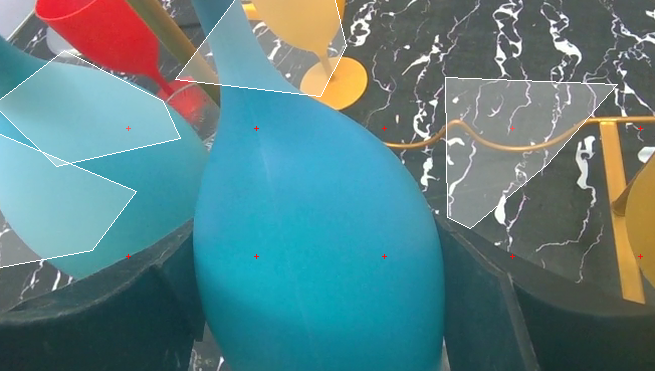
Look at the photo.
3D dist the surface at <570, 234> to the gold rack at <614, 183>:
5.6 cm.
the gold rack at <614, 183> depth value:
30.3 cm.
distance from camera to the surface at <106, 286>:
8.4 cm.
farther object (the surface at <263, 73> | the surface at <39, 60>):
The surface at <39, 60>.
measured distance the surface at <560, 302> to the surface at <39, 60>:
14.8 cm.
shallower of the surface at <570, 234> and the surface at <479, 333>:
The surface at <479, 333>.
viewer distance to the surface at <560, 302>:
6.6 cm.
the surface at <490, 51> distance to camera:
44.0 cm.
